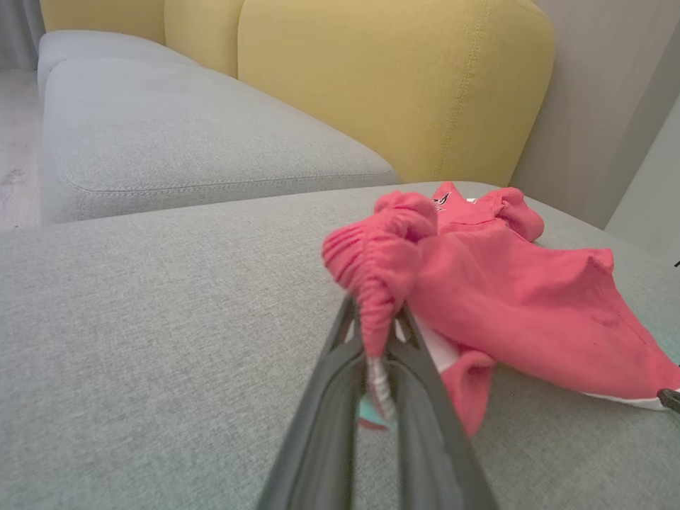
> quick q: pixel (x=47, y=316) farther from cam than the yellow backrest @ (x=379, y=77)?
Nope.
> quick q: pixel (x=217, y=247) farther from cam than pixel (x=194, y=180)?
Nope.
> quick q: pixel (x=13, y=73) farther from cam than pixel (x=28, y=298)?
Yep.
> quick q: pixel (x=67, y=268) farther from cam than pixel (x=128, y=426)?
Yep.
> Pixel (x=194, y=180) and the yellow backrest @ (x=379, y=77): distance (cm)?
48.7
